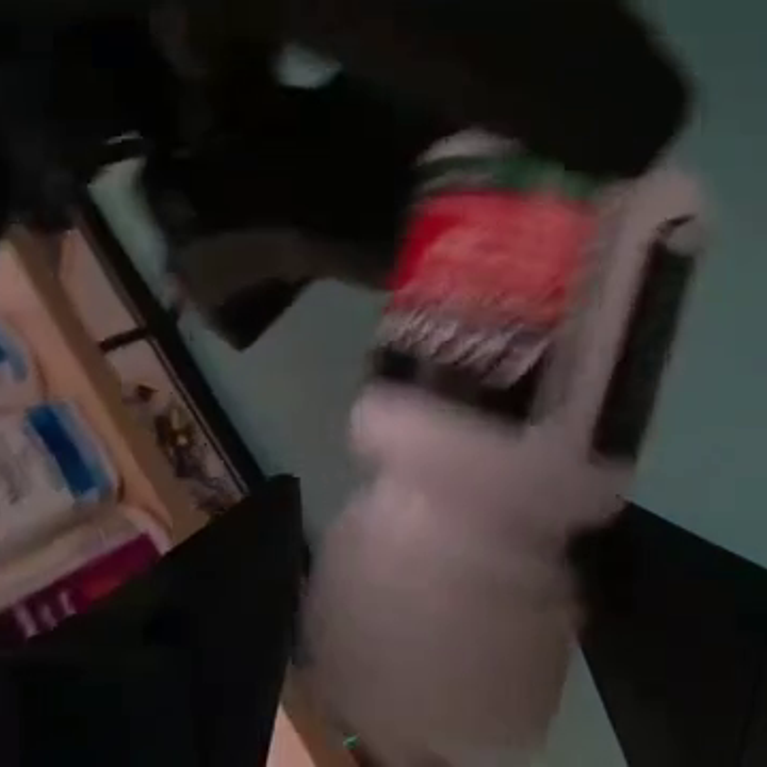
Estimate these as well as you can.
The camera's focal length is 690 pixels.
Operator: Is the white bottle @ (499, 416) within a radius of 0.02 m around the gripper fingertips? Yes or no?
Robot: No
